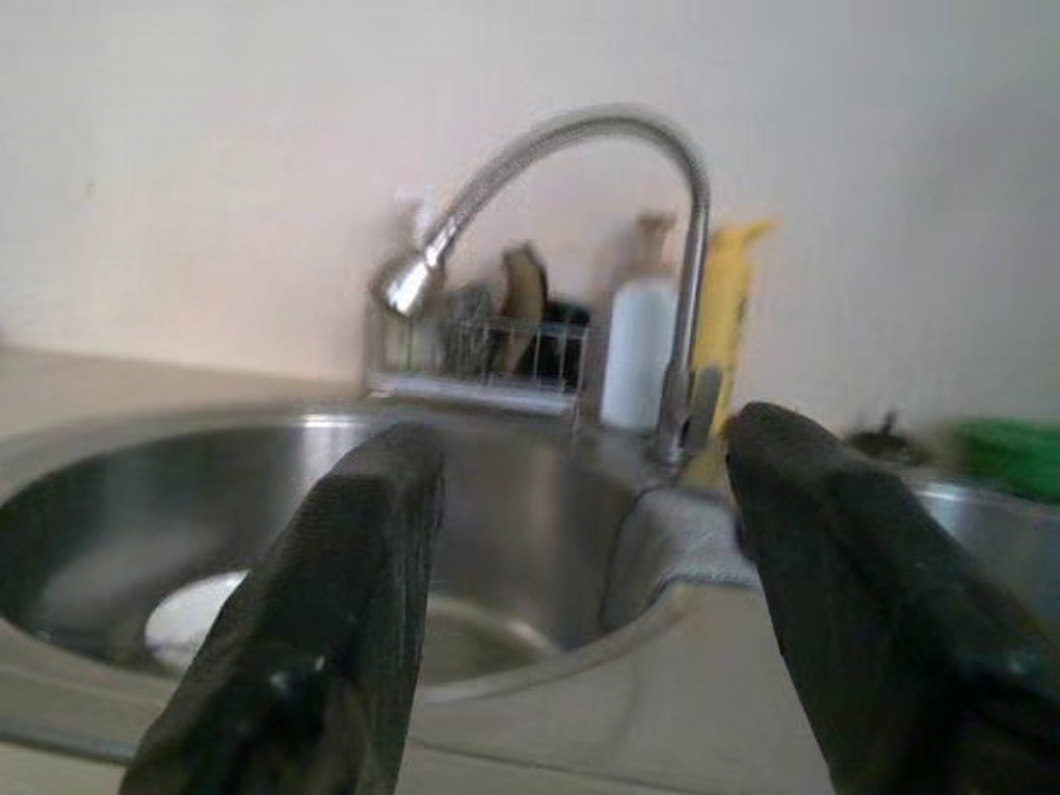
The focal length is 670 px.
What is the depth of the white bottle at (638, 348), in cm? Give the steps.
True span ≈ 18.9 cm
Endpoints: (628, 430), (656, 214)
Apparent span = sqrt((656 - 628)^2 + (430 - 214)^2) = 218 px
Distance from the camera = focal length * true span / apparent span = 670 * 18.9 / 218 = 58.1 cm
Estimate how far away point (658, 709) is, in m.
0.23
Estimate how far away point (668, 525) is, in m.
0.40
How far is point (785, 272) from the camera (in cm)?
59.5
